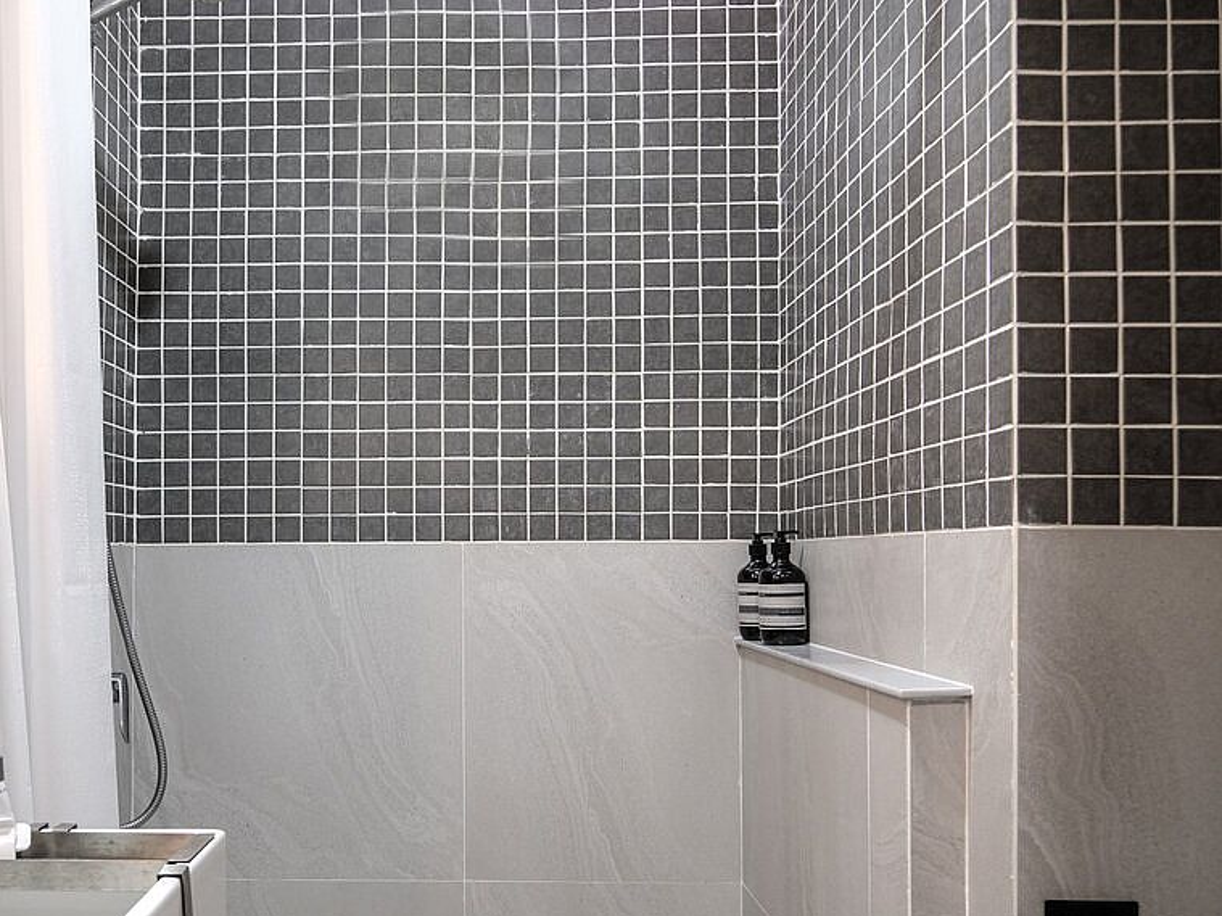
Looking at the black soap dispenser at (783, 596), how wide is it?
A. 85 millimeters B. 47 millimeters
A. 85 millimeters
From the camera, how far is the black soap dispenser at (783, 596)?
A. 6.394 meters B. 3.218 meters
B. 3.218 meters
